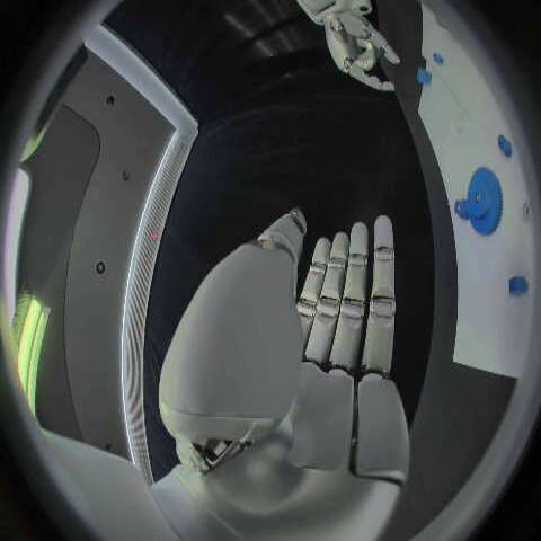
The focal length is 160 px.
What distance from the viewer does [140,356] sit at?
2.843 feet

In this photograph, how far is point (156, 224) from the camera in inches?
40.28

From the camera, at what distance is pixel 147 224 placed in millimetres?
986
